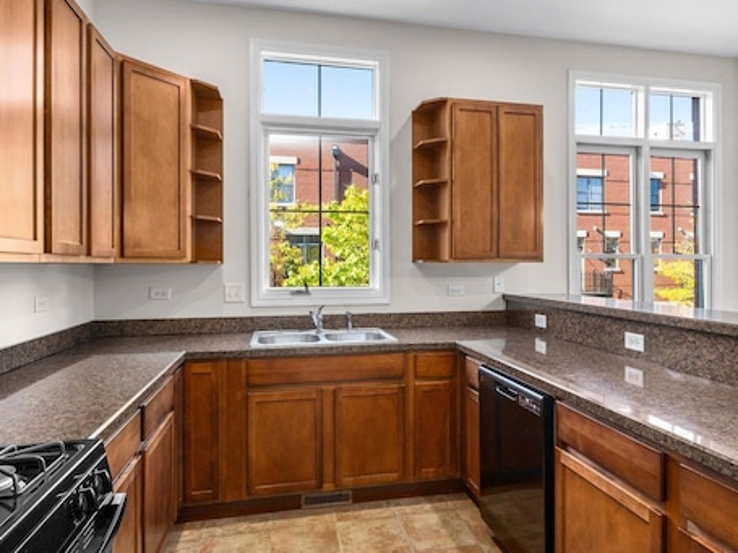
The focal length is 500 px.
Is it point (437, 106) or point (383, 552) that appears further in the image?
point (437, 106)

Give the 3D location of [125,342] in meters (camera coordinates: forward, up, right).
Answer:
(2.96, -0.38, -1.39)

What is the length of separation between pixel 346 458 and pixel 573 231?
236 centimetres

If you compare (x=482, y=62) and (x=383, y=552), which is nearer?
(x=383, y=552)

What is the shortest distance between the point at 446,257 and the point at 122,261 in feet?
6.12

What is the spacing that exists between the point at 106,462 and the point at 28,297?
4.65 feet

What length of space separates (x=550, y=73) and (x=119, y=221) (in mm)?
3125

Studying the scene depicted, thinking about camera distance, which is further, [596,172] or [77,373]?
[596,172]

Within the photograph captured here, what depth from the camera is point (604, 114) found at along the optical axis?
12.7 ft

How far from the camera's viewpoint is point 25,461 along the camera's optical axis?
1.19 m

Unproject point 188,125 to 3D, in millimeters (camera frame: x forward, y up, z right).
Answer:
(2865, 855, -1014)

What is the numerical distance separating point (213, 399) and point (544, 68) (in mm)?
3229

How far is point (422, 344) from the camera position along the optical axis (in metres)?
2.85

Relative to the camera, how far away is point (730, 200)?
13.0 feet

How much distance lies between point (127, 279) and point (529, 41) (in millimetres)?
3260

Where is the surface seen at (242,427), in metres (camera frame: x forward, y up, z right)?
(2.69, -0.78, -0.66)

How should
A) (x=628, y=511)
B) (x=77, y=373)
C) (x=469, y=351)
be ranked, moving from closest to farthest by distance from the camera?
1. (x=628, y=511)
2. (x=77, y=373)
3. (x=469, y=351)

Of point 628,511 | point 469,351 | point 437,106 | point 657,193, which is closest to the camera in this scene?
point 628,511

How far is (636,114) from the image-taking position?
154 inches

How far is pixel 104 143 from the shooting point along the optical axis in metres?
2.41

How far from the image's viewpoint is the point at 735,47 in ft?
12.4

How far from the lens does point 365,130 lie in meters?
3.45

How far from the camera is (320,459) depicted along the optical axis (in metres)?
2.76
